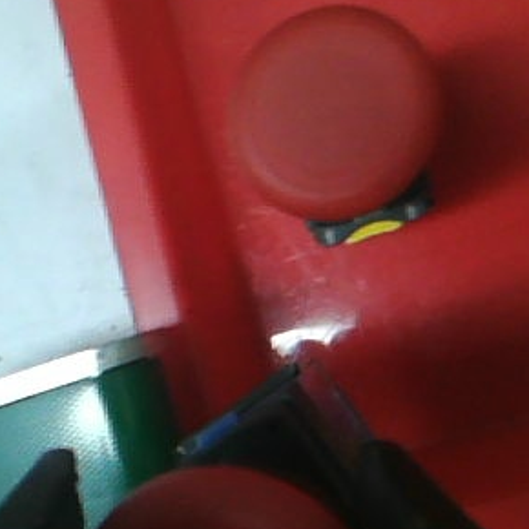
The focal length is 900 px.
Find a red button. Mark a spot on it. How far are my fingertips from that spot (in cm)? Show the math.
Where the fingertips would meet: pixel (240, 518), depth ≈ 11.7 cm
Red button: pixel (338, 97), depth ≈ 15.9 cm
Forward = object depth - fingertip depth = 15.9 - 11.7 = 4.2 cm
Right of the fingertips ≈ 1.8 cm
Down from the fingertips ≈ -6.3 cm
Straight-line distance = sqrt(forward^2 + right^2 + down^2) = sqrt(4.2^2 + 1.8^2 + (-6.3)^2) = 7.8 cm
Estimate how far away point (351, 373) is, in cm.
22.9
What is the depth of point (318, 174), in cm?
16.0
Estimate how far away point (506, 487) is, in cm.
19.8
